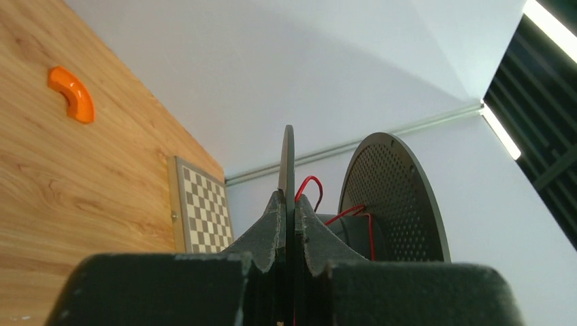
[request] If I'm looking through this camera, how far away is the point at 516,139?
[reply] 256.4 centimeters
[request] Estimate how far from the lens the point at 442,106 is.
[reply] 100.0 centimeters
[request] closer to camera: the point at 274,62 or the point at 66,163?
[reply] the point at 66,163
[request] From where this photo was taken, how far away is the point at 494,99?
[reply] 271.8 centimeters
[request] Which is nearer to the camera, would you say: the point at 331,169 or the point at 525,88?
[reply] the point at 331,169
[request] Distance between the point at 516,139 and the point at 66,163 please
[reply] 314.9 centimeters
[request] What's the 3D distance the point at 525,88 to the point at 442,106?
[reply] 194.3 centimeters
